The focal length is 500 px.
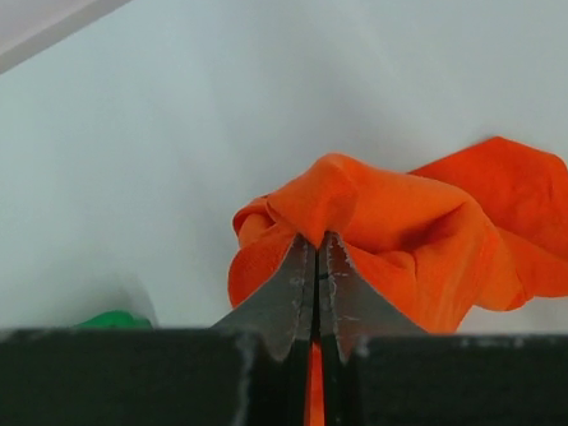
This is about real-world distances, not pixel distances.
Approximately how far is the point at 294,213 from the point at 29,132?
1.612 feet

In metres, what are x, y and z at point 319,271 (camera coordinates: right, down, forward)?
(0.008, 0.013, 0.113)

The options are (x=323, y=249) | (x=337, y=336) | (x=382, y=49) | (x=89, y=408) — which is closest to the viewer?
(x=89, y=408)

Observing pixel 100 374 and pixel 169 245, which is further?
pixel 169 245

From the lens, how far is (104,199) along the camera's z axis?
1.704 feet

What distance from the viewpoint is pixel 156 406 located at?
0.03 meters

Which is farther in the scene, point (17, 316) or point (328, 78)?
point (17, 316)

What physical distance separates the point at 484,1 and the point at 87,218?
1.454 ft

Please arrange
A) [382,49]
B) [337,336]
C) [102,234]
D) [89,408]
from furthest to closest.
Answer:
[102,234], [382,49], [337,336], [89,408]

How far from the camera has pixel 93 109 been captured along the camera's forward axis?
1.734 feet

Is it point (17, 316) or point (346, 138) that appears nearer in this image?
point (346, 138)

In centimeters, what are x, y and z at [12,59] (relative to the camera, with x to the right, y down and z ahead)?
(-29.6, -16.8, 55.5)

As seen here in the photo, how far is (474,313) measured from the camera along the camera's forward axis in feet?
1.40

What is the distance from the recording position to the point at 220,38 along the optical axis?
500 mm

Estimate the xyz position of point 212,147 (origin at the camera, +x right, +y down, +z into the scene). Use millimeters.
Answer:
(-70, -65, 495)

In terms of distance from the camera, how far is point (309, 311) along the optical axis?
0.298ft

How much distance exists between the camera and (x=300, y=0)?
19.04 inches

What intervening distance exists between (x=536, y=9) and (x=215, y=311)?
0.41 m

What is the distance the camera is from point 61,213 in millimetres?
529

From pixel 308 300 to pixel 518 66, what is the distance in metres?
0.42

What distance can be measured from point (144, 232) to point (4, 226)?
0.16 meters

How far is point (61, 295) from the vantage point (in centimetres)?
52.4

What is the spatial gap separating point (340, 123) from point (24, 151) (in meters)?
0.34
